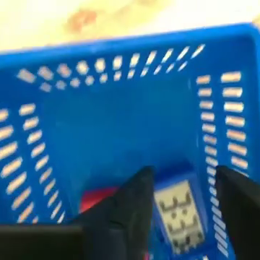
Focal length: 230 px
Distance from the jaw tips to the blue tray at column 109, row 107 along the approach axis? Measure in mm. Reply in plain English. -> Looking down the gripper's axis, the fingertips are behind the blue tray at column 109, row 107 by 36 mm.
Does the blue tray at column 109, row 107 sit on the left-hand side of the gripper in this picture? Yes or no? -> yes
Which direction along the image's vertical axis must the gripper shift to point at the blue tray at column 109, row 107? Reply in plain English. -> For the jaws to point directly at the blue tray at column 109, row 107, the camera frame direction is up.
